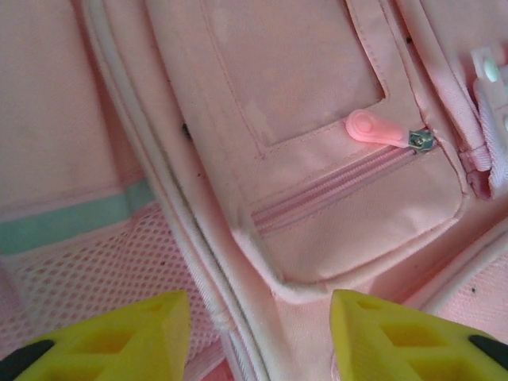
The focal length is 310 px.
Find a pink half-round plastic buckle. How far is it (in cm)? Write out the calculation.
Location: (366, 127)
Edge pixels: (373, 142), (383, 119)
Size in the image = √((383 - 373)² + (142 - 119)²) = 25 px
Physical size ≈ 1.2 cm
Distance = focal length × physical size / size in the image = 310 × 1.2 / 25 = 14.9 cm
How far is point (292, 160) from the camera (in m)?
0.133
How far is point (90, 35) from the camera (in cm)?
11.0
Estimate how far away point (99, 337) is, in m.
0.070
